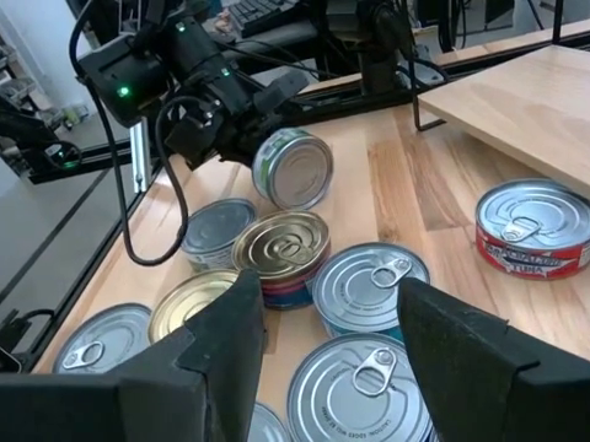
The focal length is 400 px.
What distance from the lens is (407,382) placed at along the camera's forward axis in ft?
0.74

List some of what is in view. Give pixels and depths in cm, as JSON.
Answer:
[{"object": "red-labelled tin", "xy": [537, 227], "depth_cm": 29.3}, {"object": "green-labelled tin", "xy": [293, 166], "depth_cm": 38.4}]

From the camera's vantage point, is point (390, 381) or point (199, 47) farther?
point (199, 47)

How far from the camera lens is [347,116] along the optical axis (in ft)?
1.98

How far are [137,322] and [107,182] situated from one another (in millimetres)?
2721

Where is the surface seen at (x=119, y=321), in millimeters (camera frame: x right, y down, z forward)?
(-145, 83, 330)

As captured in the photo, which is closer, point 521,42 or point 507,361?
point 507,361

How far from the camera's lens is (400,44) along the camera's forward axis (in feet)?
1.77

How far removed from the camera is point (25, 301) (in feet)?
6.16

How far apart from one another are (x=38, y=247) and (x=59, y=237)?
0.12 metres

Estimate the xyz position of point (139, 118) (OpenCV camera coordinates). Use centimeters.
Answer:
(-15.8, -10.4, 40.5)

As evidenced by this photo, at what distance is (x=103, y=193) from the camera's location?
2.63 m

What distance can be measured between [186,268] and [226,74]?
7.95 inches

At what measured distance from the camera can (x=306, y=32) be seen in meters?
0.83

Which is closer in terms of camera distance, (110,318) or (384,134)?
(110,318)

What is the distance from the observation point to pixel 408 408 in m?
0.21

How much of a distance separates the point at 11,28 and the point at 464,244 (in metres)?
3.95

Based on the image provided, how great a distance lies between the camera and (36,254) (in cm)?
213.2
